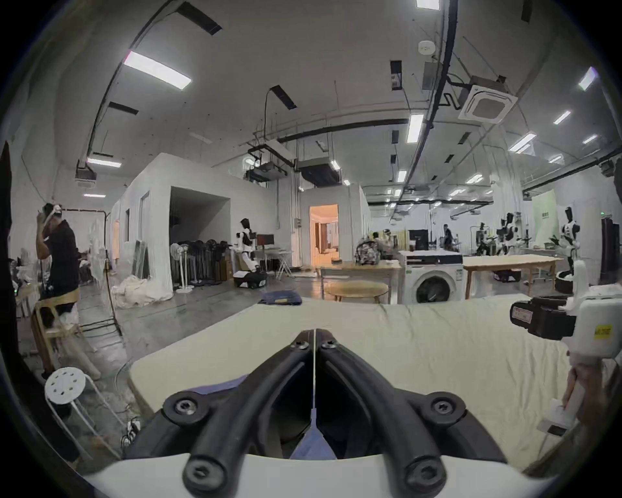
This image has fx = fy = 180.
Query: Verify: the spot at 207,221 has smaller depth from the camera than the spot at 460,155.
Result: yes
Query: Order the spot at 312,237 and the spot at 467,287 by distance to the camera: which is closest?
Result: the spot at 467,287
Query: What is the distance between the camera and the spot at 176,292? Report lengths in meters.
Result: 3.30 m
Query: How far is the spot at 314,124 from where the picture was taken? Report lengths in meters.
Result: 5.54 m
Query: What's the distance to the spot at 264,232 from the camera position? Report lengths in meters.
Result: 6.27 m
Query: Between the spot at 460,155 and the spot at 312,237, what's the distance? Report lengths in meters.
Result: 8.42 m
